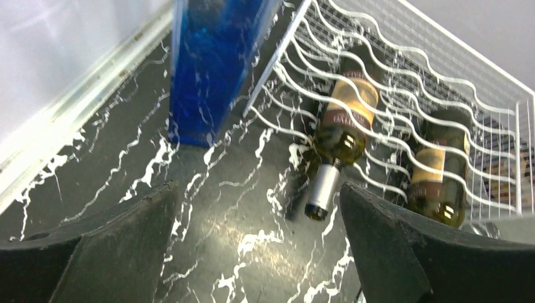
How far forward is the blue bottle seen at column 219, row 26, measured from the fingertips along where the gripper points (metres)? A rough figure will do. 0.10 metres or so.
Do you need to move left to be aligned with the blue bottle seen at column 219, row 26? Yes.
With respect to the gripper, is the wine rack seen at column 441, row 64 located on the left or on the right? Right, I think.
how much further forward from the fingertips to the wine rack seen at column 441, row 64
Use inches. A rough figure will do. Roughly 12 inches ahead of the tips.
